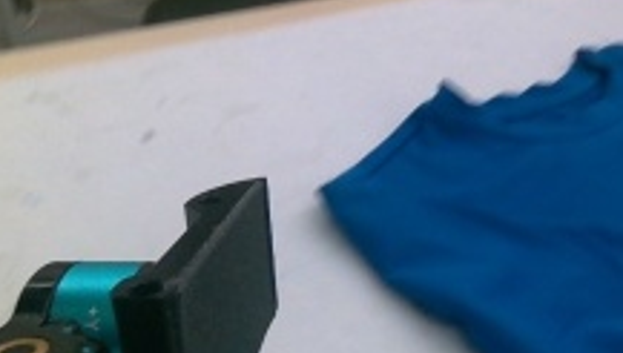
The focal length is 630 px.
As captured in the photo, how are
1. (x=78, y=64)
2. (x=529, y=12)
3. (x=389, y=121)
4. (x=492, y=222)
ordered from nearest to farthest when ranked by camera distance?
1. (x=492, y=222)
2. (x=389, y=121)
3. (x=78, y=64)
4. (x=529, y=12)

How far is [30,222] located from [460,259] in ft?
0.511

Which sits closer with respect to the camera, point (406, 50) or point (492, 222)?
point (492, 222)

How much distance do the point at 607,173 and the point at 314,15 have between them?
0.238 m

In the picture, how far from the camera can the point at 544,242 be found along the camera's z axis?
0.749 feet

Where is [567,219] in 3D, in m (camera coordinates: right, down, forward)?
(0.104, 0.017, 0.241)

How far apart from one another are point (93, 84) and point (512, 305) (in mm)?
242

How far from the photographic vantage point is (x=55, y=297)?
0.276 ft

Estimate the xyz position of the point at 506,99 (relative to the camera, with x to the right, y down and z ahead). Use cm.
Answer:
(10.5, -4.2, 32.5)

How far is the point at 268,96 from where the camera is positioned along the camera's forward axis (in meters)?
0.331

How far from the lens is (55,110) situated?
0.315 metres

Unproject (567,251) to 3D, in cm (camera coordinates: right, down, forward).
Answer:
(9.7, 2.8, 22.4)

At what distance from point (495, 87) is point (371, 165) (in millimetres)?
119

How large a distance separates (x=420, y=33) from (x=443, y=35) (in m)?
0.015

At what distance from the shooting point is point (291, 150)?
0.286 metres

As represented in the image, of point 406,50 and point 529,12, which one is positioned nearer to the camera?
point 406,50

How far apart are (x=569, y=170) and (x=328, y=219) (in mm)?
113

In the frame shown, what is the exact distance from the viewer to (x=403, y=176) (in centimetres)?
26.5

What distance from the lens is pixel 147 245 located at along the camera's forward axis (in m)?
0.232

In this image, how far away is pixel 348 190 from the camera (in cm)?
24.7

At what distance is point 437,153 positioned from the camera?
0.917 feet

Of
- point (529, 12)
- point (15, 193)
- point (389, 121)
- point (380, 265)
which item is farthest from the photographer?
point (529, 12)

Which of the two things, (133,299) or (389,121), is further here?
(389,121)
